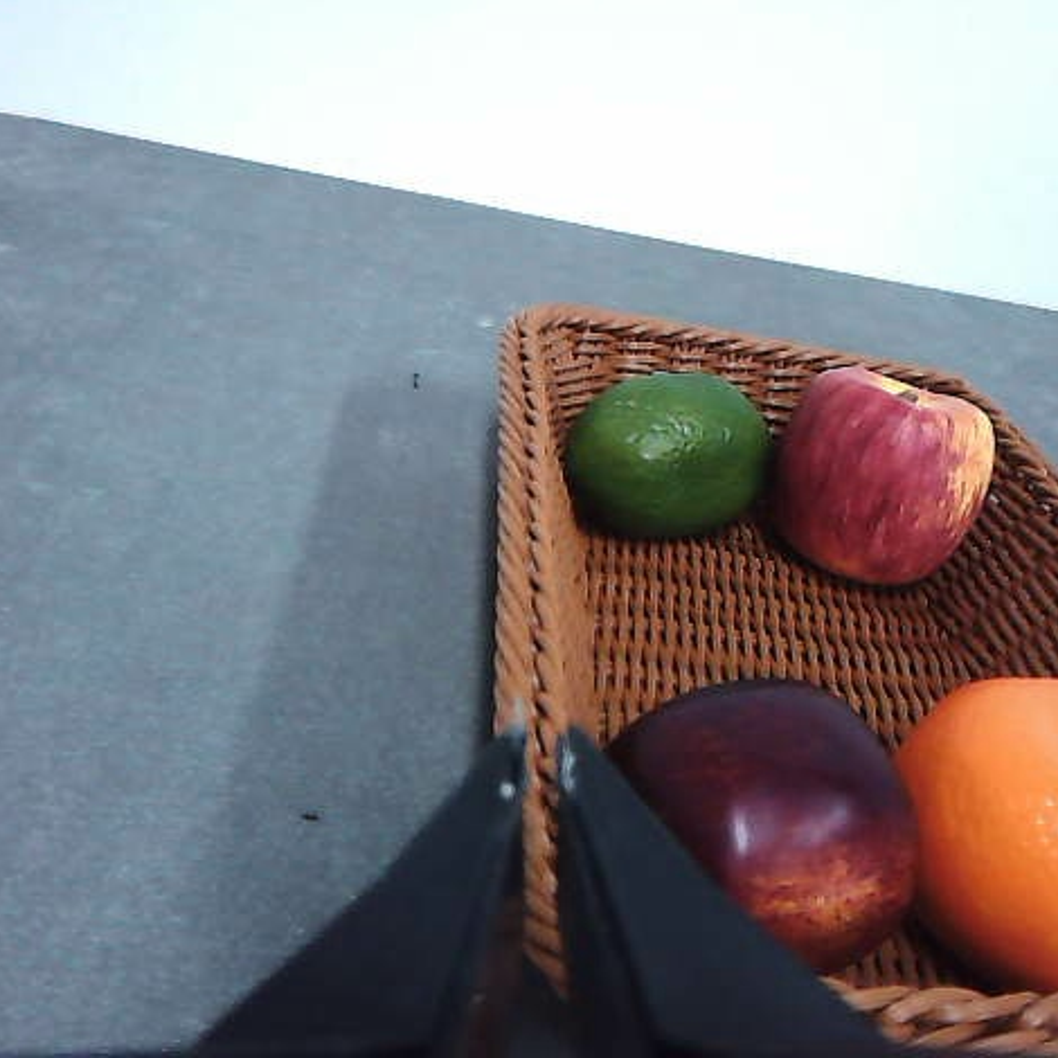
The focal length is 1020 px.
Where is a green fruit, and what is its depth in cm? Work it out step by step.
Pixel: (669, 451)
Edge pixels: (668, 372), (668, 536)
Size in the image = 536 - 372 = 164 px
True size ~ 5.7 cm
Depth = focal length * true size / size in the image = 1020 * 5.7 / 164 = 35.5 cm
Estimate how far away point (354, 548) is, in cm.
35.2
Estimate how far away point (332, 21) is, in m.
0.634
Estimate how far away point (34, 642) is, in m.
0.285
